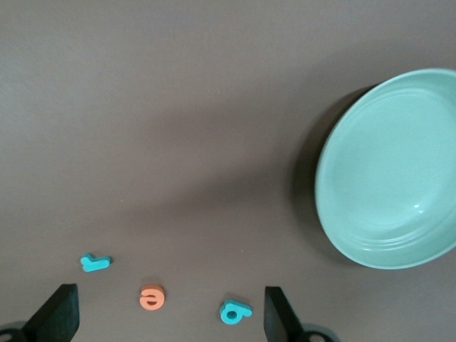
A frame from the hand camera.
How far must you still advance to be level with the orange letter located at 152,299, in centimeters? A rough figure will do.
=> 15 cm
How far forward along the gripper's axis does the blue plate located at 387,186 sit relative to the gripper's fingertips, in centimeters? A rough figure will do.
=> 17 cm
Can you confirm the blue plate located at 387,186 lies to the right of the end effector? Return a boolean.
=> true
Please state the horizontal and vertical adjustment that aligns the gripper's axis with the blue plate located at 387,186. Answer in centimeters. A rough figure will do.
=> 21 cm right, then 3 cm up
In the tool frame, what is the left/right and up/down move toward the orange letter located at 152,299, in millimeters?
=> 32 mm left, then 84 mm down
